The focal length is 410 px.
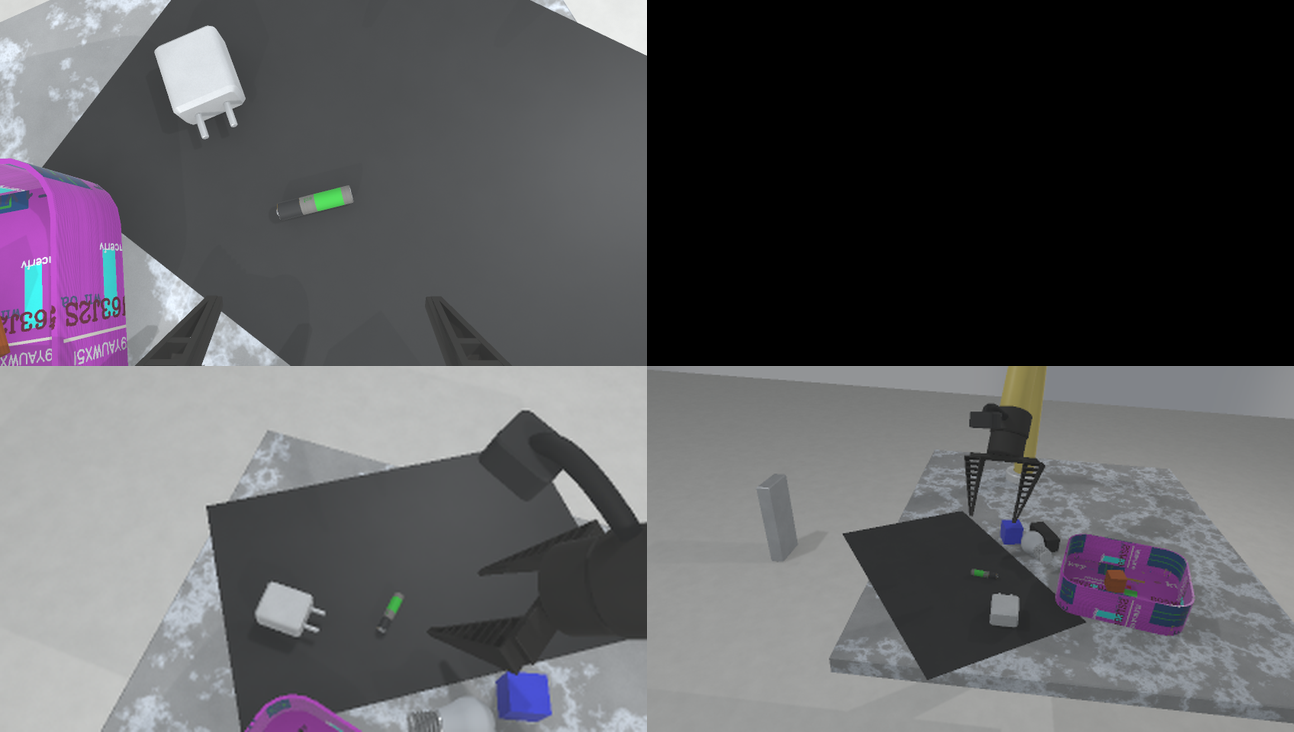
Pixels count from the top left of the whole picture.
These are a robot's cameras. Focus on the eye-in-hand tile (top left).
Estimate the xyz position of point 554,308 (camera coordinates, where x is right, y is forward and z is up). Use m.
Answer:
(0.123, 0.216, -0.067)

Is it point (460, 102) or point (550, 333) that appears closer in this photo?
point (550, 333)

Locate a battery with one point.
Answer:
(315, 203)

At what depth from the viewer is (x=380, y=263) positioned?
23.2cm

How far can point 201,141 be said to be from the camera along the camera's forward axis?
260 millimetres

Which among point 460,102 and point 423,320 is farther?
point 460,102

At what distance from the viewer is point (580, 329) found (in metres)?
0.213

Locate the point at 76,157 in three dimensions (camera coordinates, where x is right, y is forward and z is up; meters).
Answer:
(-0.164, 0.269, 0.017)

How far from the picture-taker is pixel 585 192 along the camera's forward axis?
0.226m

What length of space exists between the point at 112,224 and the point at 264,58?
14.2 centimetres

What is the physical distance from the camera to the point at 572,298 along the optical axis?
0.216m

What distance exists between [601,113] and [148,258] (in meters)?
0.281

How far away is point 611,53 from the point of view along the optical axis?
0.786ft

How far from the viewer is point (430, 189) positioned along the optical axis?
0.236 m

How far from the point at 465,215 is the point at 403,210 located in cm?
3.5

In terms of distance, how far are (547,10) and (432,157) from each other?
11.8 cm

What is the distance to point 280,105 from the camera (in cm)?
25.8

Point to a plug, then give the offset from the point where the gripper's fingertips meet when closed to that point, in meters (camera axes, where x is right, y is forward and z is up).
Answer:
[200,77], offset (-0.073, 0.091, 0.106)
